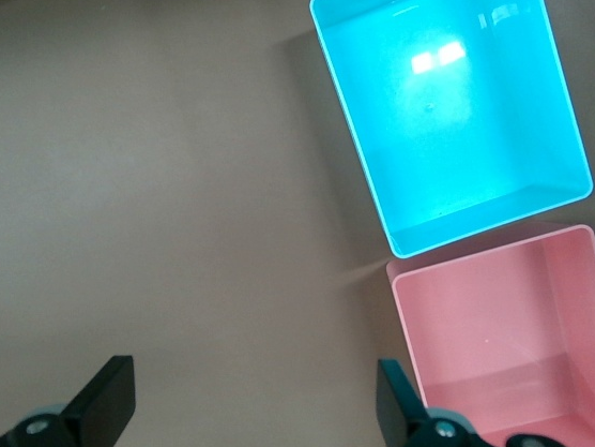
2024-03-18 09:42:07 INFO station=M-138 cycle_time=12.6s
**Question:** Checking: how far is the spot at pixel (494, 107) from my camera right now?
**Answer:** about 56.2cm

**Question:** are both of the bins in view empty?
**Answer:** Yes, both look empty.

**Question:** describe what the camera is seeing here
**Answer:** Two empty plastic bins, one blue and one pink, sit on a plain grey-brown surface with dark gripper fingers showing along the bottom edge.

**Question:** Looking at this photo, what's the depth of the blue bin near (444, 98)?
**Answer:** about 56.3cm

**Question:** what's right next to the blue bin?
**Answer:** the pink bin

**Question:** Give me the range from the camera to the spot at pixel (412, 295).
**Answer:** about 60.0cm

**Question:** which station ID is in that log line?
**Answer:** The station ID is M-138.

